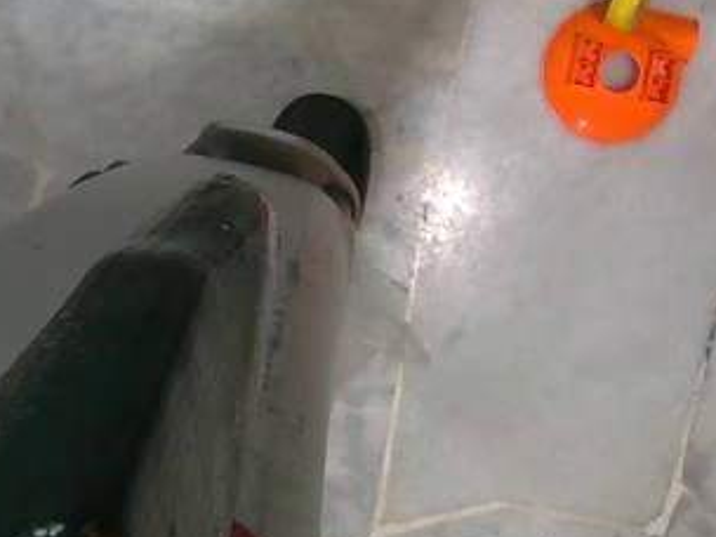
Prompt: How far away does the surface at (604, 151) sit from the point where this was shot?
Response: Roughly 61.4 cm

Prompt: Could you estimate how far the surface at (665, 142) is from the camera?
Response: Roughly 61.0 cm

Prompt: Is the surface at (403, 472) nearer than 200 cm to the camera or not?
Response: Yep

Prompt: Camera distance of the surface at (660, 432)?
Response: Roughly 65.0 cm

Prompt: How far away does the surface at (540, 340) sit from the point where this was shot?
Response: Roughly 64.3 cm

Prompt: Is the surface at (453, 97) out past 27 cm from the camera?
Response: Yep

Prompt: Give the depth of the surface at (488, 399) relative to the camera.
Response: Roughly 65.2 cm

